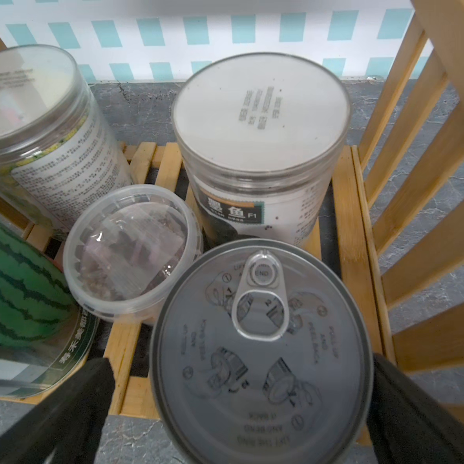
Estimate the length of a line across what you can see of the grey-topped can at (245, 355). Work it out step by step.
True size ≈ 7.6 cm
Endpoints: (150, 355), (371, 355)
Size in pixels = 371 - 150 = 221 px
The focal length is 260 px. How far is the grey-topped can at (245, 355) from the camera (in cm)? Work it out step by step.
Distance from the camera = focal length * true size / size in pixels = 260 * 7.6 / 221 = 8.9 cm
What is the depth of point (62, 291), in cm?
15.1
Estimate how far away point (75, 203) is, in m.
0.181
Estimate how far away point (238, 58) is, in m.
0.151
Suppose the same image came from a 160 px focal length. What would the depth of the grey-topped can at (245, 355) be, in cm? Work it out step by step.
Distance from the camera = focal length * true size / size in pixels = 160 * 7.6 / 221 = 5.5 cm
